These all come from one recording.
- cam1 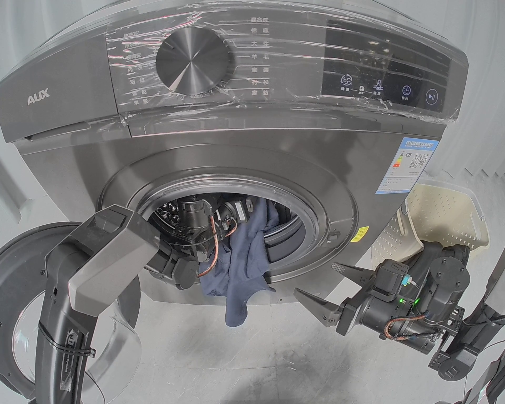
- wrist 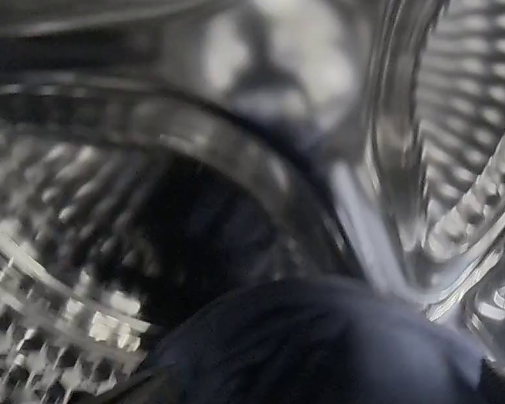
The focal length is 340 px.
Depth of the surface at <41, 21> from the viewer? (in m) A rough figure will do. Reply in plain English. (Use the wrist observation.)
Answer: About 0.15m from the camera.
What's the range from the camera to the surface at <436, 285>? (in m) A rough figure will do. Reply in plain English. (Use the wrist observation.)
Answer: Around 0.27m.
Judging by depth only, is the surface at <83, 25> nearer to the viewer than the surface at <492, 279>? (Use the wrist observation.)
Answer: yes
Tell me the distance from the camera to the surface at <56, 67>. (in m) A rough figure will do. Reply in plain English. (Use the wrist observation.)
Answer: 0.17m.
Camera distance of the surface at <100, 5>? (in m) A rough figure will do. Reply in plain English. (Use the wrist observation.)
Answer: Approximately 0.15m.
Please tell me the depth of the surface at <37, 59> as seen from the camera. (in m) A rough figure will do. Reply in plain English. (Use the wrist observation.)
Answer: 0.17m or so.
